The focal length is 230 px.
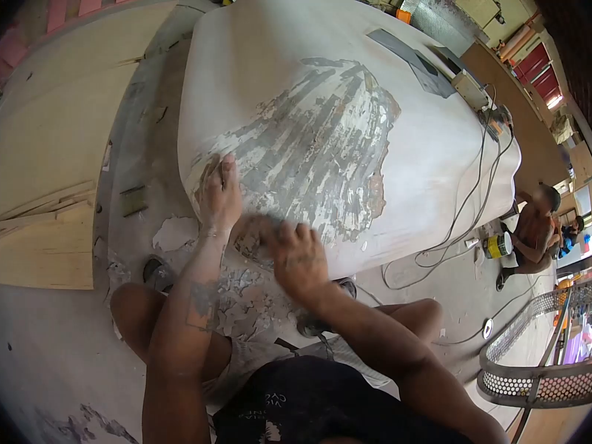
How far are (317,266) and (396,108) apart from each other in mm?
348

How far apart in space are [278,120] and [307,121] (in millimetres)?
61

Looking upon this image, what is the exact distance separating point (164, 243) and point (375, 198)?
27.38 inches

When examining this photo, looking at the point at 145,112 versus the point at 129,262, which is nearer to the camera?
the point at 129,262

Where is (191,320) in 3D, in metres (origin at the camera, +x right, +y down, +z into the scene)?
(-0.139, 0.131, 0.257)

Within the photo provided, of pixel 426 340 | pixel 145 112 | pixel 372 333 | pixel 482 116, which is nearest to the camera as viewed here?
pixel 372 333

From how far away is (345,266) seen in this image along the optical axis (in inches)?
19.64

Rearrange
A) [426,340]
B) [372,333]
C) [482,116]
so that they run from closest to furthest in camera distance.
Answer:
[372,333] → [426,340] → [482,116]

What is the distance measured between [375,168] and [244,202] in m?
0.29

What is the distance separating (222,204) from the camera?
0.34 meters

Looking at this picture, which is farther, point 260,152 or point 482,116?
point 482,116

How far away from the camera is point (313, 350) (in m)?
0.50

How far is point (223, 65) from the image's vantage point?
489 millimetres

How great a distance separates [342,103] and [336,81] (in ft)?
0.16

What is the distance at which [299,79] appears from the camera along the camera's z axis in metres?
0.36

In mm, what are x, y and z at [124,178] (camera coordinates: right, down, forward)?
(-688, -173, 707)

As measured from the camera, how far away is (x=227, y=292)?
2.407ft

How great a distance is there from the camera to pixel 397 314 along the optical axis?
487mm

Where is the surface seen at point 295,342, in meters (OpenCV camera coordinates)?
(-0.003, 0.433, 0.740)

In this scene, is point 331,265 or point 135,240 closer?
point 331,265

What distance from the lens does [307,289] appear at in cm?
32.8

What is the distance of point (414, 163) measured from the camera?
471 mm

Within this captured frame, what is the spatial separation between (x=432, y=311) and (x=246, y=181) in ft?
1.74
